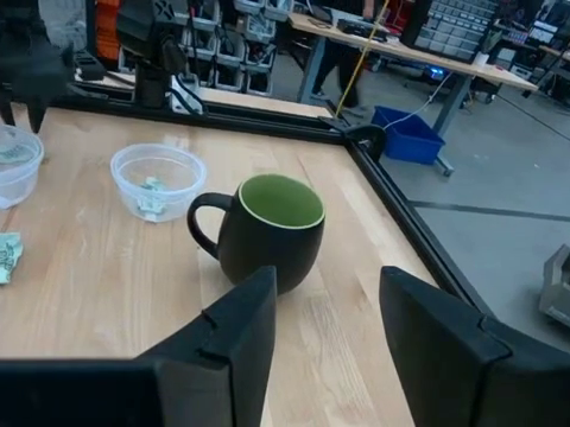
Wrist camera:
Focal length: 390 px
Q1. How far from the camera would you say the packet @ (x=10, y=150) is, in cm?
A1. 43.9

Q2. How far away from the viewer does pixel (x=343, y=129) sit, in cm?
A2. 74.3

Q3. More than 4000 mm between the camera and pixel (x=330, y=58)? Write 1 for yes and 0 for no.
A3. 0

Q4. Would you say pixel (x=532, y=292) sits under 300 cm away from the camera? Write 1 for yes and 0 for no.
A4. 1

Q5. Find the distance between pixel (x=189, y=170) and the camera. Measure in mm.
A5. 478

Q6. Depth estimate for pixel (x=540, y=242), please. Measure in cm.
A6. 235.2

